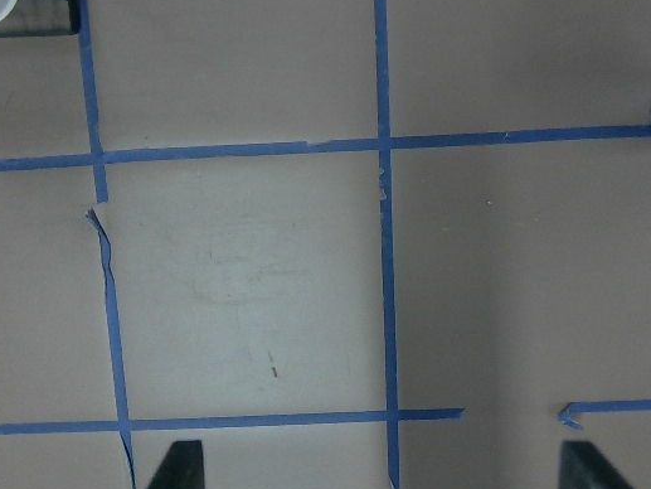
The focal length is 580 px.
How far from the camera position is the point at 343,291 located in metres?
0.509

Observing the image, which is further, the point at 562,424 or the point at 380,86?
the point at 562,424

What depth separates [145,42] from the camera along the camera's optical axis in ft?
1.581

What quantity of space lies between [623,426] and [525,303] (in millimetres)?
147

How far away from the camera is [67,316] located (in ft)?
1.710

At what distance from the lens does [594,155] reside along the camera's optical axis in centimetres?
48.3

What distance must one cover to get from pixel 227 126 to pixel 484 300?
266 millimetres

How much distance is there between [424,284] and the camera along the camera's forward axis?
1.659 feet

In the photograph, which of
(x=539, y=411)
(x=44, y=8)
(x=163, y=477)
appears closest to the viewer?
(x=163, y=477)

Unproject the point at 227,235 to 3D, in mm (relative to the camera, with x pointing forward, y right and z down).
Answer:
(505, -85, -8)

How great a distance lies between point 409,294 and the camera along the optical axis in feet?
1.665

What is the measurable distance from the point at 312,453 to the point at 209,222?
23.0 centimetres

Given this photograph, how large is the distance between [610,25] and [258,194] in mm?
319

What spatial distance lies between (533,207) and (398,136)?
12.9 cm

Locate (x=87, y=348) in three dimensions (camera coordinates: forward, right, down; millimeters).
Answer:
(525, -213, 93)

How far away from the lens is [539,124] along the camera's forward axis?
0.481 m

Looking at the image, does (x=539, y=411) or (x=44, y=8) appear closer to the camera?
(x=44, y=8)

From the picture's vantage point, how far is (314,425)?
529 mm

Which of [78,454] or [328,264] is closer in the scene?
[328,264]

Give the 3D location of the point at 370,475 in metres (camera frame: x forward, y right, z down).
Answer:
(0.535, 0.042, 0.212)

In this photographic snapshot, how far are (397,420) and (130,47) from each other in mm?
395

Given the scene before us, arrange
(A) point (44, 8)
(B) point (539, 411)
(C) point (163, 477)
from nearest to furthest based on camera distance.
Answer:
(C) point (163, 477)
(A) point (44, 8)
(B) point (539, 411)

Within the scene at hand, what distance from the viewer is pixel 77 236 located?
20.05 inches
